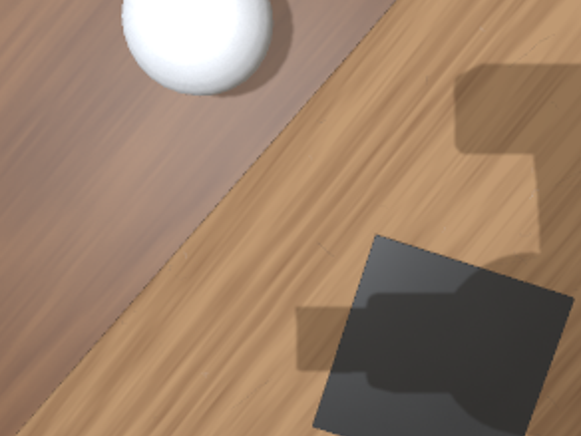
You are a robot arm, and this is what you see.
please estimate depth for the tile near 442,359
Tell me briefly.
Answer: In this image, the depth of the tile near 442,359 is roughly 26.7 centimetres.
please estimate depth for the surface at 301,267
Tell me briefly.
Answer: In this image, the depth of the surface at 301,267 is roughly 26.9 centimetres.
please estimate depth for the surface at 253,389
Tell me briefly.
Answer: In this image, the depth of the surface at 253,389 is roughly 27.6 centimetres.
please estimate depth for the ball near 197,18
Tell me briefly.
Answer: In this image, the depth of the ball near 197,18 is roughly 20.9 centimetres.
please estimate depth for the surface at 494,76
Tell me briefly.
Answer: In this image, the depth of the surface at 494,76 is roughly 25.5 centimetres.
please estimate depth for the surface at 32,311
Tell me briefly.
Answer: In this image, the depth of the surface at 32,311 is roughly 27.4 centimetres.
